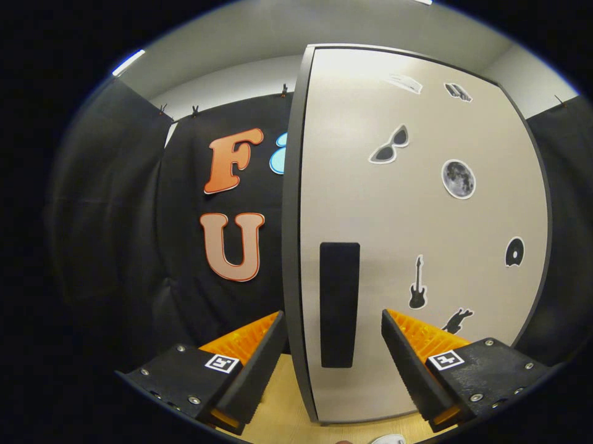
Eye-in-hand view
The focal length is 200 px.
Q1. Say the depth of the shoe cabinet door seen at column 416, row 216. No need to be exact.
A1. The depth is 16 cm.

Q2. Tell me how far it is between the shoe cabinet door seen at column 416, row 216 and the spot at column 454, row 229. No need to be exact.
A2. About 5 cm apart.

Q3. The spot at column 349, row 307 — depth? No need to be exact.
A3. Somewhere near 14 cm.

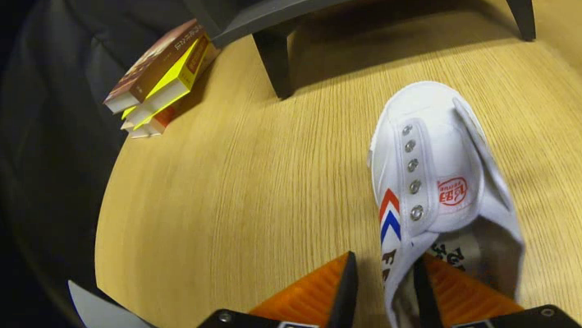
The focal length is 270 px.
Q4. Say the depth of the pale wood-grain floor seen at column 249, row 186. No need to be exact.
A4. The depth is 28 cm.

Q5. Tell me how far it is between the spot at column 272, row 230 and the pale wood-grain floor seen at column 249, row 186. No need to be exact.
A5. About 6 cm apart.

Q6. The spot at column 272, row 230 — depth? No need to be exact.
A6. Somewhere near 23 cm.

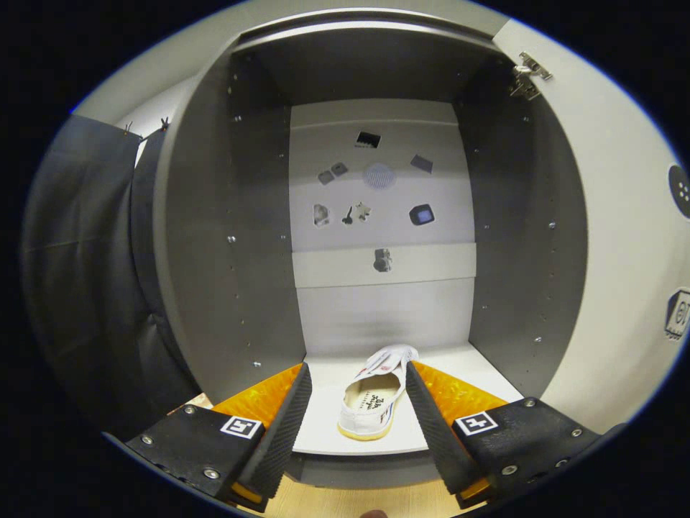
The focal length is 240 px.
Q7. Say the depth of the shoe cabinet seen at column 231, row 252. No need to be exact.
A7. The depth is 22 cm.

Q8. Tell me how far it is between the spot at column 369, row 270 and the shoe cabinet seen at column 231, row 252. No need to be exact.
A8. About 26 cm apart.

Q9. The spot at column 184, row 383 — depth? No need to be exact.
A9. Somewhere near 67 cm.

